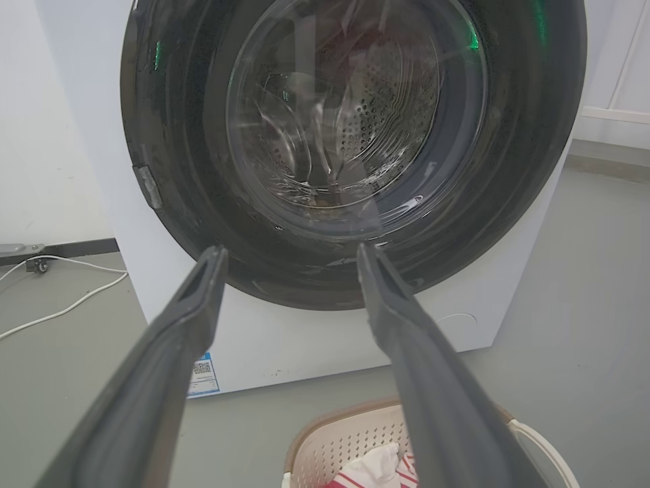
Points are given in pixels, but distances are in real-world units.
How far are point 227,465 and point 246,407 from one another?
10.2 centimetres

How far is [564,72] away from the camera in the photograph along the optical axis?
0.362 meters

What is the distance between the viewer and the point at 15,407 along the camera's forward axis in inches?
23.70

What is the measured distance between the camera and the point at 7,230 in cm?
93.3

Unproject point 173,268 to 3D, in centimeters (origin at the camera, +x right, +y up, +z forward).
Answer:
(-20.1, -3.3, 43.0)

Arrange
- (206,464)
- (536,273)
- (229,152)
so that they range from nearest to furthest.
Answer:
(229,152)
(206,464)
(536,273)

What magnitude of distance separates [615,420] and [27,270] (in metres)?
1.512

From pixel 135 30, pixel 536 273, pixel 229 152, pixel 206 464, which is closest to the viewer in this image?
pixel 135 30

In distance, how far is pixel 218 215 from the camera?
1.287 ft

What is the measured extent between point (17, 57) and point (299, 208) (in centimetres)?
84.4

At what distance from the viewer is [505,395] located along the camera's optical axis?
626mm

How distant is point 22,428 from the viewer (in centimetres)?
56.8

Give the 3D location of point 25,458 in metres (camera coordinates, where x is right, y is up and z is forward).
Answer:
(-0.519, -0.375, 0.524)

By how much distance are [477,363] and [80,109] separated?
0.758 metres

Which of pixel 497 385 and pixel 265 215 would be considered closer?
pixel 265 215

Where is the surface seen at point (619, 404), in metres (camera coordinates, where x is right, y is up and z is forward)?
(0.520, -0.284, 0.604)

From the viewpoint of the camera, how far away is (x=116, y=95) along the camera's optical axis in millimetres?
306

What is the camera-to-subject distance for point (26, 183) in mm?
875

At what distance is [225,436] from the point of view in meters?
0.574

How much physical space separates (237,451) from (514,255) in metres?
0.559

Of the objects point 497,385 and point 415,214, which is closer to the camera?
point 415,214

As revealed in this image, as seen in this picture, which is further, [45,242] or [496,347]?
[45,242]

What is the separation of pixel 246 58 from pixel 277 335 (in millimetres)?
406
